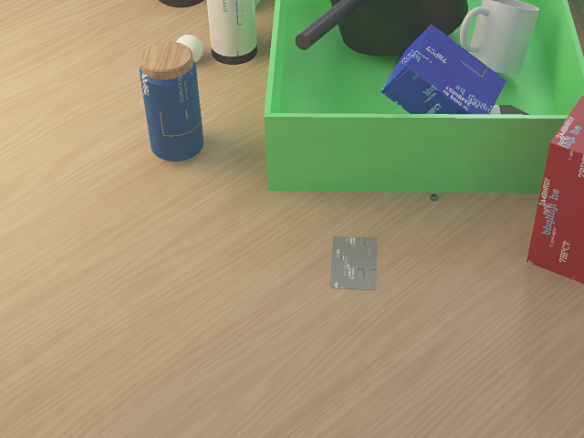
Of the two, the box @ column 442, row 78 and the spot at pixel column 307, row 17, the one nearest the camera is the box @ column 442, row 78.
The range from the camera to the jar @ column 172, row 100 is 1.3 metres.
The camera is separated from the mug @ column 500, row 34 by 1.4 metres.
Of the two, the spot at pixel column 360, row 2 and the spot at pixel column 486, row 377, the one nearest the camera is the spot at pixel column 486, row 377.
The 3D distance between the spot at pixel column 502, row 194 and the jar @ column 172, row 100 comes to 0.4 metres.
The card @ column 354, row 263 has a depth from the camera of 1.2 metres.
